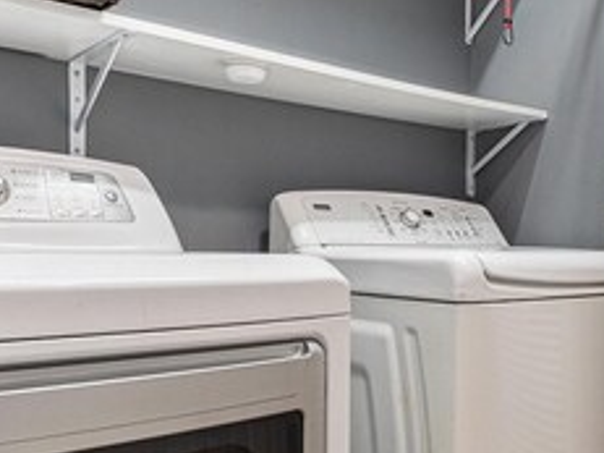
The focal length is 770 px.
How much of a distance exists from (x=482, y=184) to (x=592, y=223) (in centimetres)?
42

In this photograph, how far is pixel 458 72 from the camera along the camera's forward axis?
2330mm

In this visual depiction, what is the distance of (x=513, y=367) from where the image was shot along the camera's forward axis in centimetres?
136

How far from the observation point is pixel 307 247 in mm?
1747

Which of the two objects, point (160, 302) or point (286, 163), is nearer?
point (160, 302)

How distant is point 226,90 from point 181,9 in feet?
0.65

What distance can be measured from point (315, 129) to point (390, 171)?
264 millimetres

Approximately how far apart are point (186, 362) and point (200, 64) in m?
0.83

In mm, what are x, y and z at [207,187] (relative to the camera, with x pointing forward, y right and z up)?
(1865, -196, 87)

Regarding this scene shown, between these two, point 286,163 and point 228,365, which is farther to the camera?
point 286,163

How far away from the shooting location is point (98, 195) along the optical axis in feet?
5.09

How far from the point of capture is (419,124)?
2216 millimetres

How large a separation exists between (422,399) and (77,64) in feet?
3.18

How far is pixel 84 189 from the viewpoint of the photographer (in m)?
1.55

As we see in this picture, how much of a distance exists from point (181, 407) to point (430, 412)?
53 cm

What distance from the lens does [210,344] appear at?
3.33ft

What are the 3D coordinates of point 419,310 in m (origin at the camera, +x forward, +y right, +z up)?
(1.38, 0.22, -0.15)

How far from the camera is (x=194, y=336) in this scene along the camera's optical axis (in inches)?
39.4

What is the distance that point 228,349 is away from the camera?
1040 mm

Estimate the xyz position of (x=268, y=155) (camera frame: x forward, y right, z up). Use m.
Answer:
(1.95, -0.06, 0.17)
